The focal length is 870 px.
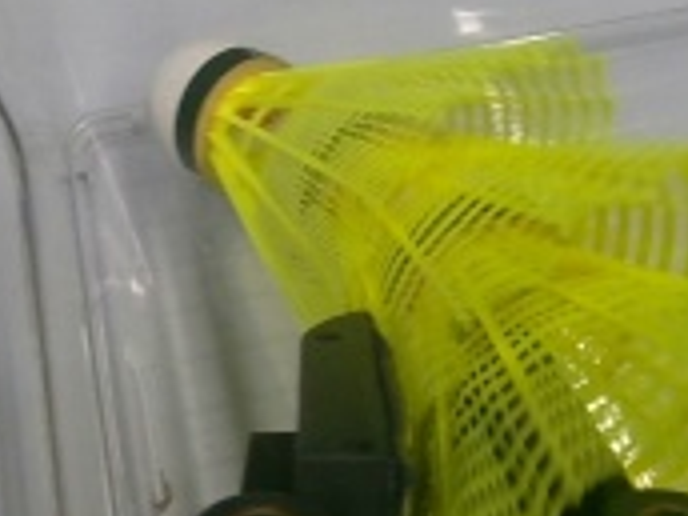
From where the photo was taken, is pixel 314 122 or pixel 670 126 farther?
pixel 670 126

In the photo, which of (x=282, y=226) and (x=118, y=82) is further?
(x=118, y=82)

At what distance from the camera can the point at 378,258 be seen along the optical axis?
10.1 centimetres

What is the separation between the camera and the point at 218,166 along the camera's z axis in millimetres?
147

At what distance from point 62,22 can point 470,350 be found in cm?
15.3

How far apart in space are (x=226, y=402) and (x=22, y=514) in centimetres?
4.0

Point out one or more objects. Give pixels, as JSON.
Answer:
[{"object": "yellow mesh shuttlecock", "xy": [610, 310]}]

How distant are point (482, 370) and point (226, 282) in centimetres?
9.4

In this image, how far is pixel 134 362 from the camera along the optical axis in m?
0.161

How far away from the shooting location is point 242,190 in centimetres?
13.7

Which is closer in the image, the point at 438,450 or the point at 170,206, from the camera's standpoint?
the point at 438,450

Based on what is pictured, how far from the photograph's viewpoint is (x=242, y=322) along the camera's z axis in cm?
16.5

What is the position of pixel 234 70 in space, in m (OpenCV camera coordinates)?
(-0.018, -0.031, 0.147)

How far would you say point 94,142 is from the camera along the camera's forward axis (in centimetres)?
18.5

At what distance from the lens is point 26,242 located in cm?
17.4

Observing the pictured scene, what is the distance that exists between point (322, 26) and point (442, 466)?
14.3 cm

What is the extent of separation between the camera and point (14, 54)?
197 mm

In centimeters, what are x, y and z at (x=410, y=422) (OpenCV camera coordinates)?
(0.6, 1.6, 8.5)
